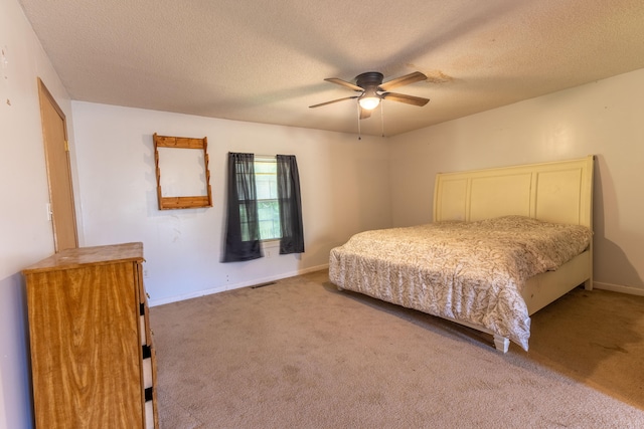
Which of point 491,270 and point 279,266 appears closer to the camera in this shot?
point 491,270

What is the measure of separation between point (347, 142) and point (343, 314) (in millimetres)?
3155

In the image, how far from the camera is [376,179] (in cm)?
560

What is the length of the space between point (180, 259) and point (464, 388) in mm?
3270

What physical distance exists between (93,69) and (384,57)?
2.39m

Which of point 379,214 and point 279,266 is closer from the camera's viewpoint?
point 279,266

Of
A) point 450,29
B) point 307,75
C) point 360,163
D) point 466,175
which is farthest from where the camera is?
point 360,163

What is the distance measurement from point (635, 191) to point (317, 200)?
148 inches

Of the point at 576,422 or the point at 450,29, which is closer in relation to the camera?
the point at 576,422

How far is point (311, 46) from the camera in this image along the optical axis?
87.7 inches

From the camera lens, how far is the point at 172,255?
366 cm

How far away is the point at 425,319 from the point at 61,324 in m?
2.63

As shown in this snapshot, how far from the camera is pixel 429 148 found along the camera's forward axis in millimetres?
5027

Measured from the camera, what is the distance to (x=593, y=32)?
7.25ft

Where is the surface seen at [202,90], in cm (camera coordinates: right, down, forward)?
(-119, -124, 300)

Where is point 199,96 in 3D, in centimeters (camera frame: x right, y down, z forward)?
(-129, -124, 316)

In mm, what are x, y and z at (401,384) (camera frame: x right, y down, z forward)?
(502, 1068, 1882)

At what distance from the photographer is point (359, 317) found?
2928 mm

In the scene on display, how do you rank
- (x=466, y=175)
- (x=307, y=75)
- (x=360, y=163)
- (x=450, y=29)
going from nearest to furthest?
(x=450, y=29) < (x=307, y=75) < (x=466, y=175) < (x=360, y=163)

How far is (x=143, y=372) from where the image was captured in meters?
1.33

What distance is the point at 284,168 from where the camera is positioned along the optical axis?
173 inches

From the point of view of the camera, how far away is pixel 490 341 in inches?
92.7

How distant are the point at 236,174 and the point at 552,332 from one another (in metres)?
3.69
